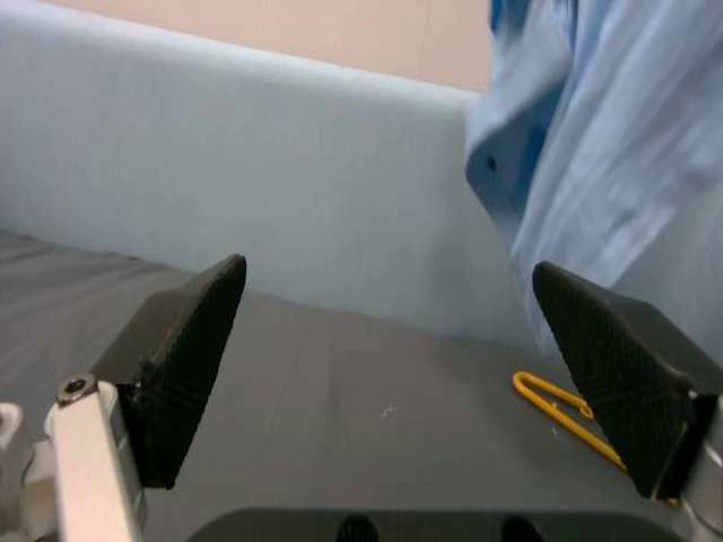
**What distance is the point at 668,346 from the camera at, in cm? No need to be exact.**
8 centimetres

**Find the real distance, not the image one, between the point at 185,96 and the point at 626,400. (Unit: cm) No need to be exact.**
51 centimetres

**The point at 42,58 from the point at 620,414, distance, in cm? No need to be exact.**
63 centimetres

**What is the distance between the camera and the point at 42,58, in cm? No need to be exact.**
45 centimetres

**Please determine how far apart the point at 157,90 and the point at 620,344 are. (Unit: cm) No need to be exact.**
53 centimetres

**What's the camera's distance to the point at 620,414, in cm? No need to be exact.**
9 centimetres

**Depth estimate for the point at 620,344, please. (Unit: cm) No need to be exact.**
9 centimetres

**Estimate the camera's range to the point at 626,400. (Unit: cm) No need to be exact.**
9 centimetres

